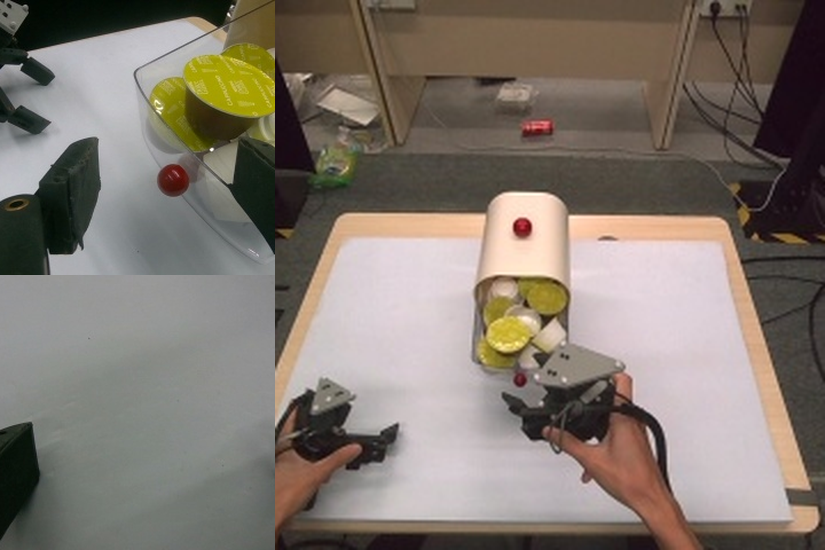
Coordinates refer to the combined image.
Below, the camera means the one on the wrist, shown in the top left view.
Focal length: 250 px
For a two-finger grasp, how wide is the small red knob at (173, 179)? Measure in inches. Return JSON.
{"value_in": 0.7}
